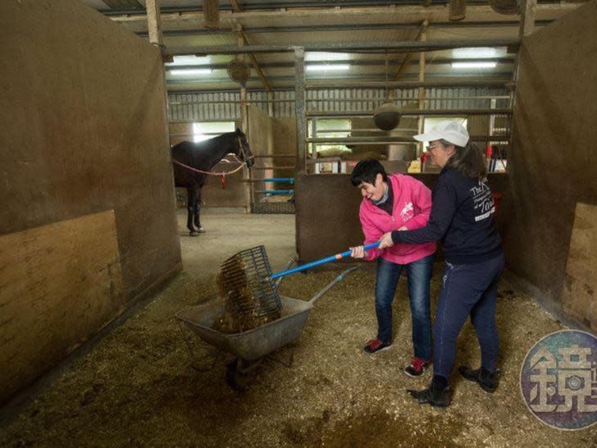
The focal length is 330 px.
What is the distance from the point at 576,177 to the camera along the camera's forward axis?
107 inches

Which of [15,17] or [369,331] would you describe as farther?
[369,331]

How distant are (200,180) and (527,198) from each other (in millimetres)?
5410

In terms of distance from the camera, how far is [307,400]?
209 cm

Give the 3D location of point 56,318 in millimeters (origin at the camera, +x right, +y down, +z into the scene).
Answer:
(-1691, 662, 2300)

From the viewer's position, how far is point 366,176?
2.09 metres

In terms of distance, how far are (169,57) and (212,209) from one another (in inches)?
217

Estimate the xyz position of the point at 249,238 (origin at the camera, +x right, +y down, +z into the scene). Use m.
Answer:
(-0.92, 0.27, 6.16)

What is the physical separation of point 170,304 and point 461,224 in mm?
2962

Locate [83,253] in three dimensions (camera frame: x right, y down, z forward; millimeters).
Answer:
(-1660, 224, 2533)

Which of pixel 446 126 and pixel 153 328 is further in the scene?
pixel 153 328

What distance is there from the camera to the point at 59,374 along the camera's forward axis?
7.61ft

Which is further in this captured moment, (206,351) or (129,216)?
(129,216)

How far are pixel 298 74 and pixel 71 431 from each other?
3788 mm

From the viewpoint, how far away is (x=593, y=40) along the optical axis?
2.53 meters

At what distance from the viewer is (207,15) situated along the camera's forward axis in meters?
4.46

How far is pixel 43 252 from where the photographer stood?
2181mm

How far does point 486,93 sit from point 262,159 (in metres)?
11.5

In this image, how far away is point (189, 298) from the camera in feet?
12.0

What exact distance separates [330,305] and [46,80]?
2.98 metres

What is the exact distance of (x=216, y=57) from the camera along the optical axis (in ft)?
36.8

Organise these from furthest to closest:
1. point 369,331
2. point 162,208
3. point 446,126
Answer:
point 162,208
point 369,331
point 446,126

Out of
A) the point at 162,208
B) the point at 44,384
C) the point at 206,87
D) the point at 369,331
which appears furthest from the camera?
the point at 206,87
